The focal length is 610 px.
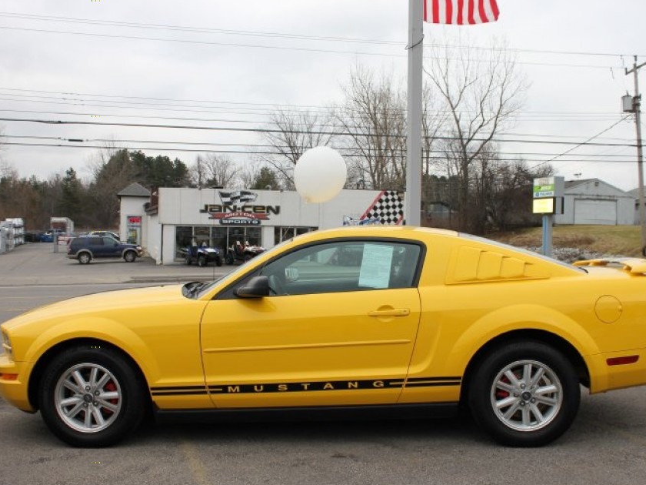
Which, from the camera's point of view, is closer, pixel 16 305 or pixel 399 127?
pixel 16 305

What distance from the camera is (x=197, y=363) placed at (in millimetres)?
4111

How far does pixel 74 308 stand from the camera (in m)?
4.39

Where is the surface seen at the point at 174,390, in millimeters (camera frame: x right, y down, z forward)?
(-1001, 1002, 4116)

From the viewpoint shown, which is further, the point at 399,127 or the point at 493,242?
the point at 399,127

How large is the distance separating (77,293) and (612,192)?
201 ft

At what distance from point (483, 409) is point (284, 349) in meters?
1.40

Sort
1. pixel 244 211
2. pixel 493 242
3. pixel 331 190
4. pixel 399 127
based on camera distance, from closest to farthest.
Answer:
1. pixel 493 242
2. pixel 331 190
3. pixel 244 211
4. pixel 399 127

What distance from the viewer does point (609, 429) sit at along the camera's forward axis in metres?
4.53

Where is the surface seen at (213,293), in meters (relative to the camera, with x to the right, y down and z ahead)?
(-0.76, 0.36, 4.26)

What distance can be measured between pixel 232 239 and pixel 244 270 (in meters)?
29.1

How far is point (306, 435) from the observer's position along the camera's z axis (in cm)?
443

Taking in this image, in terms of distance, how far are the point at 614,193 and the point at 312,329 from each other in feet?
227

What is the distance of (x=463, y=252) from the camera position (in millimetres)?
4310

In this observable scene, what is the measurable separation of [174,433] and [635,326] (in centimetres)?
339

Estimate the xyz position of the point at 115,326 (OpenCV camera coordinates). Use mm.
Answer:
(-1409, 573, 4152)

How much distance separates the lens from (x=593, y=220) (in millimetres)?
63372

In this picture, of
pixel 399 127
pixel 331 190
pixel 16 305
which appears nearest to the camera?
pixel 331 190

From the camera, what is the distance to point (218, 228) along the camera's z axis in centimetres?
3302

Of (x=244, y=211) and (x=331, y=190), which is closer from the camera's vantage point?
(x=331, y=190)

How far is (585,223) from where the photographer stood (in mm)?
62567

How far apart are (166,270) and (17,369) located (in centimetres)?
2616

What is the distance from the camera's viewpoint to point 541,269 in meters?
4.32
